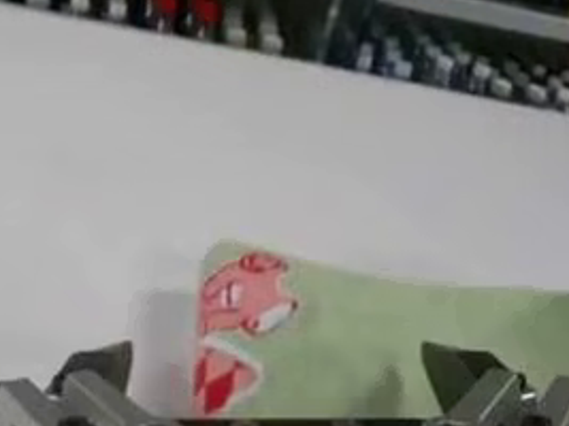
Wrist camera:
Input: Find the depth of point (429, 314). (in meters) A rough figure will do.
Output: 0.32 m, roughly.
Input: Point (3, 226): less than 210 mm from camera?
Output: nope
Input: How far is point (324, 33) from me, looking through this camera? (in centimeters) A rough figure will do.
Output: That's 122 cm.
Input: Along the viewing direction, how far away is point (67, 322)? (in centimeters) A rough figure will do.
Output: I'd estimate 28 cm.
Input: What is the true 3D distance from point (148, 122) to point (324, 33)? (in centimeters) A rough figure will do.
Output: That's roughly 85 cm.
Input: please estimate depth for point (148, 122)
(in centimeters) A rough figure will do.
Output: Its depth is about 43 cm.
